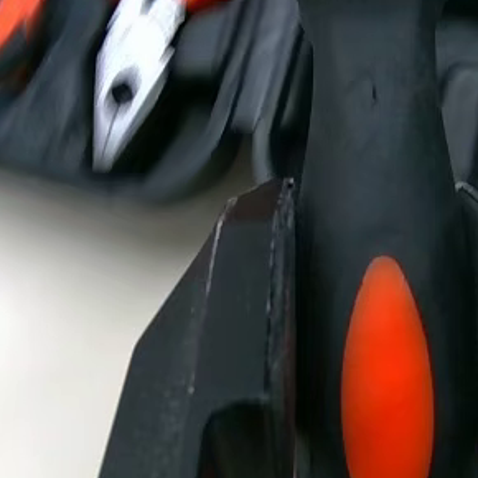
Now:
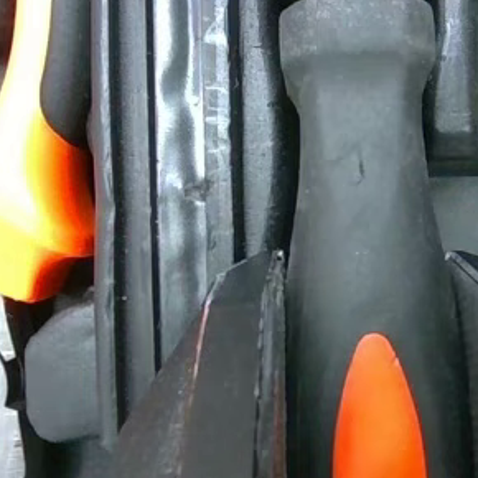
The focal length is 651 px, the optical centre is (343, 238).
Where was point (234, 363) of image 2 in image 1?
on the gripper
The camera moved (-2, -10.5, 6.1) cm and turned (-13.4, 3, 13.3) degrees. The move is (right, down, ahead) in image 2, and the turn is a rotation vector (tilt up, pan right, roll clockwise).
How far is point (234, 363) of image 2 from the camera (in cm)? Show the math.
In image 1: it moves with the camera, so can't triangulate
Estimated depth ≈ 6.9 cm
